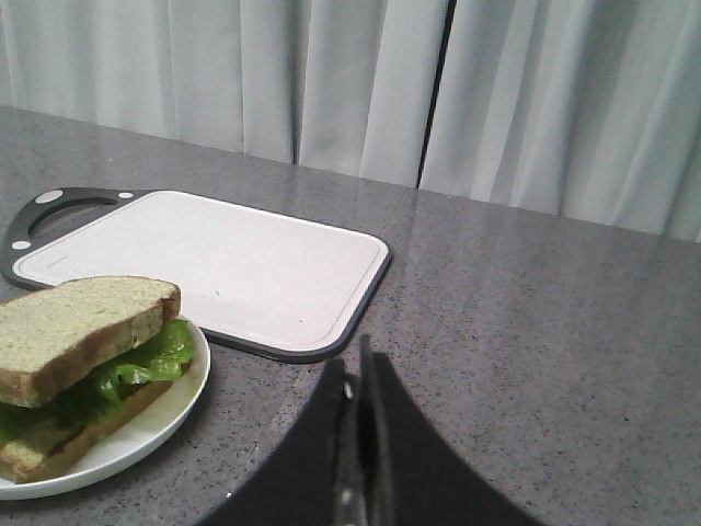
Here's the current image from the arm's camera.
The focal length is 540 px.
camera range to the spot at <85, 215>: 597 millimeters
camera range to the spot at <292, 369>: 405 millimeters
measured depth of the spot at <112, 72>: 869 millimeters
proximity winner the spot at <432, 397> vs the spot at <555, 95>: the spot at <432, 397>
